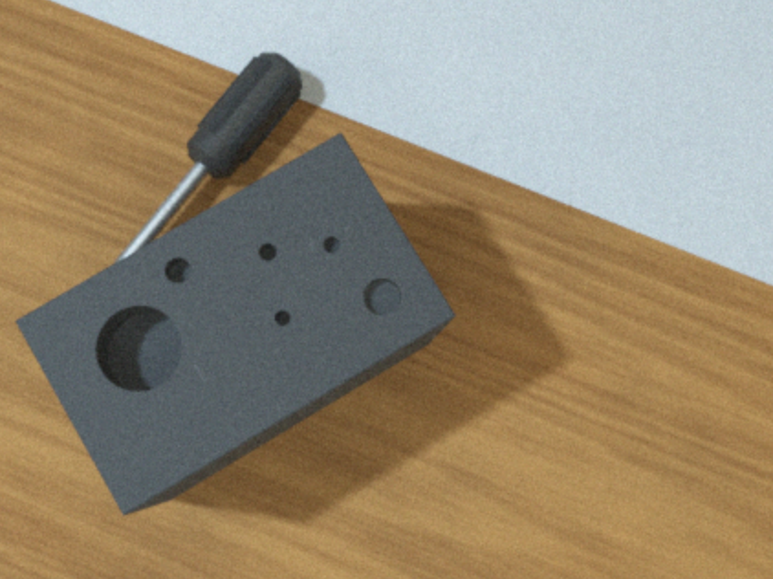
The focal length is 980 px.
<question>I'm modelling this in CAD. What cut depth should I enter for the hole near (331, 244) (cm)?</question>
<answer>0.4</answer>
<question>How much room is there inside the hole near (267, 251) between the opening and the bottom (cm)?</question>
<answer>0.7</answer>
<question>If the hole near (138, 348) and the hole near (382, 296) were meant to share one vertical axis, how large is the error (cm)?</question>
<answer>6.6</answer>
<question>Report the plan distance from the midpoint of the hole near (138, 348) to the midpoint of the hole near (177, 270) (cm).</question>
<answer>2.3</answer>
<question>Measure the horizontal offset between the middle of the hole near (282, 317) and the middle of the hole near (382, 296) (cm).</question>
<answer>2.7</answer>
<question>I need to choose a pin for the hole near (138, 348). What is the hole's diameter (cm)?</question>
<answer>2.3</answer>
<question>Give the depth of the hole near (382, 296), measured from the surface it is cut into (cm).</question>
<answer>0.4</answer>
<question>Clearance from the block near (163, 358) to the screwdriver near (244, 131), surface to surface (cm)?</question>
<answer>0.8</answer>
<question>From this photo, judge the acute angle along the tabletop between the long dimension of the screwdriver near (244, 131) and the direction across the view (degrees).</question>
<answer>53</answer>
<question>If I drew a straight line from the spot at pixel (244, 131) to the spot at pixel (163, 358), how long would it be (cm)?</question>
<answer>9.2</answer>
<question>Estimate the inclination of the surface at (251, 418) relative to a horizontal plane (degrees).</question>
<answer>0</answer>
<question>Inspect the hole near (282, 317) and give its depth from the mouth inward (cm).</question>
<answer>0.7</answer>
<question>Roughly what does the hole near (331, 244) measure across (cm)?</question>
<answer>0.5</answer>
